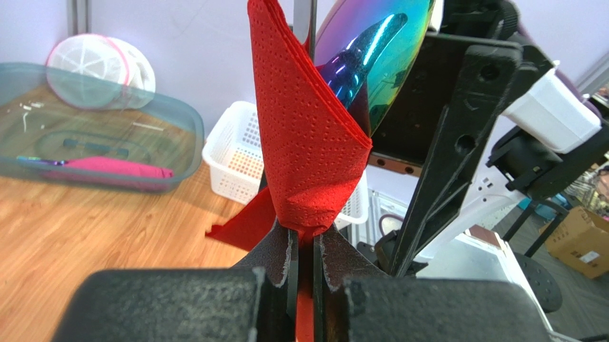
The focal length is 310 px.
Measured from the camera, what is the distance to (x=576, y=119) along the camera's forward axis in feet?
1.120

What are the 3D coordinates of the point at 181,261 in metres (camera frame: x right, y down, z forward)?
(-0.210, 0.144, 0.510)

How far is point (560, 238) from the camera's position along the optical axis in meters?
2.848

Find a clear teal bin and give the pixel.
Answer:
[100,135]

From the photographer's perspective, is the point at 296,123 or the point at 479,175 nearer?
the point at 296,123

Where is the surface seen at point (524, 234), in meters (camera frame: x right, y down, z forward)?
(1.848, 0.522, 2.619)

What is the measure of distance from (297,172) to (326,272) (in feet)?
0.115

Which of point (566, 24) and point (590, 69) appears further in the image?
point (590, 69)

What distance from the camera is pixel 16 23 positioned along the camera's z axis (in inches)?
21.88

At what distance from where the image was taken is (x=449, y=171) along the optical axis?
151 mm

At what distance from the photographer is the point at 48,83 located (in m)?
0.614

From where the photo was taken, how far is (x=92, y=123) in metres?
0.627

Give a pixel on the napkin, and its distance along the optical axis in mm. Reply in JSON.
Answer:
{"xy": [308, 128], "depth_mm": 89}

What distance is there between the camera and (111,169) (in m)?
0.528

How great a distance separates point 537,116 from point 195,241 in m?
0.530

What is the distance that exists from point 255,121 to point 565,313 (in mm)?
2772

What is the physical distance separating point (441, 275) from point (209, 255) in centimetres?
56.6

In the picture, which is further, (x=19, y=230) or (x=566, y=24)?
(x=566, y=24)

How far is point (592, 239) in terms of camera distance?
2679mm

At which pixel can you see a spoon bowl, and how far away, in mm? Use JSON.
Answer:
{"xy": [365, 57], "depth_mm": 96}
